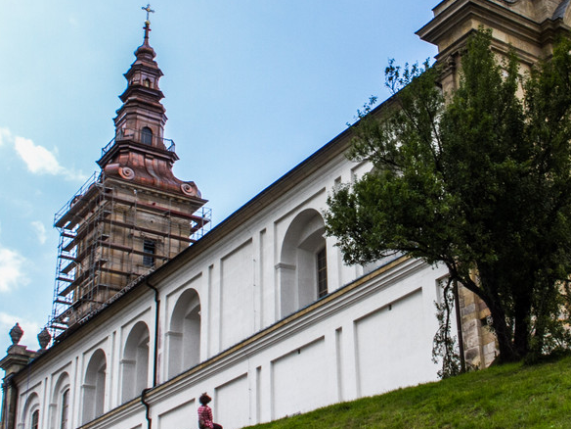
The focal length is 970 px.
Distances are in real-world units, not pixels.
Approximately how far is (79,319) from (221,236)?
2011 cm

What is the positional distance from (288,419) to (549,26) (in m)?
12.8

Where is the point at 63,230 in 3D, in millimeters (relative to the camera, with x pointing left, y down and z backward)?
(12651, 924, -56486)

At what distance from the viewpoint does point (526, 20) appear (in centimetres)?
2439

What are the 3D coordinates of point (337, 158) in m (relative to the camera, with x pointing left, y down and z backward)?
(-1.50, -1.61, -27.61)

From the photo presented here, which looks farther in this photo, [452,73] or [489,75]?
[452,73]

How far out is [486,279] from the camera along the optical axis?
54.6 feet

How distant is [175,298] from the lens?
36.8 meters

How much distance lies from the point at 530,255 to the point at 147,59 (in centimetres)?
5270

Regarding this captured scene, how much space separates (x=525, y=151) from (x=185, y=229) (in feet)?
135

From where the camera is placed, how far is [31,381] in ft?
166

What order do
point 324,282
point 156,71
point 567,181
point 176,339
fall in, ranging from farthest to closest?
point 156,71, point 176,339, point 324,282, point 567,181

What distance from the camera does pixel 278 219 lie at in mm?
30618

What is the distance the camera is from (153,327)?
38214 mm

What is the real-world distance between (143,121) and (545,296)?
4758 cm

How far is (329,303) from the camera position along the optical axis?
26.6 metres

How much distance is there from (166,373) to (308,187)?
10.7m

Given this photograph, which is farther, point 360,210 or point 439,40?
point 439,40

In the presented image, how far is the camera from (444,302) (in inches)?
818

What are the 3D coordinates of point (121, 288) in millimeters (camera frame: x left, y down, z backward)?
(8574, 3885, -51757)

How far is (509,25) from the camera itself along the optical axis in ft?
79.6

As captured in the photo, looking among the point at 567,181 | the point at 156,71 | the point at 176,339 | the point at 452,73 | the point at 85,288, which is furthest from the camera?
the point at 156,71

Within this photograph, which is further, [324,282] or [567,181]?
[324,282]
